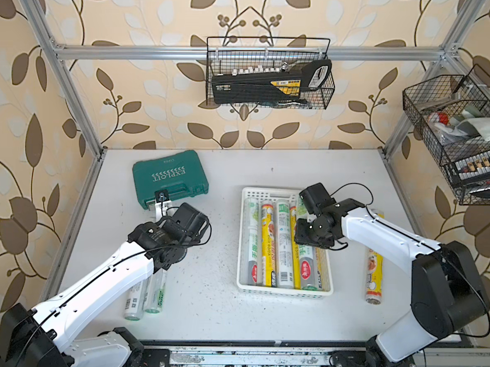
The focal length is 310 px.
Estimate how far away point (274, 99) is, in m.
0.878
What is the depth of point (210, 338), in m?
0.803
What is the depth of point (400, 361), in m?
0.617
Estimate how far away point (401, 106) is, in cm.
90.6
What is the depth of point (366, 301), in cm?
85.6
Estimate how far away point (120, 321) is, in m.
0.828
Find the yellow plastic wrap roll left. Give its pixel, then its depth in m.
(269, 215), 0.993 m
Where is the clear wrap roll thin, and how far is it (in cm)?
(154, 285), 84.5 cm
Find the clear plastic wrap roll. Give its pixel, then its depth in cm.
(133, 310), 80.8 cm
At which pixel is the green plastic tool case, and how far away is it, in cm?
(181, 174), 108.3 cm
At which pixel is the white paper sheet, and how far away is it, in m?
(488, 128), 0.649 m
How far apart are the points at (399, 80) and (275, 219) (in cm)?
62.5
